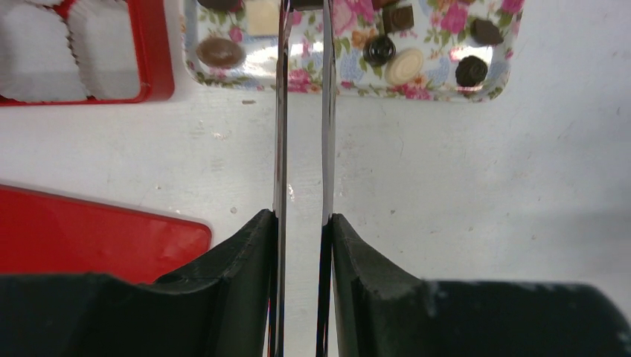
The estimated depth of the surface at x=305, y=254 from the camera is 35.1 cm.
The depth of the surface at x=465, y=222 exceeds that of the surface at x=475, y=290 by 32.3 cm.
From the lens, the surface at x=388, y=252 is about 35.8 cm away.
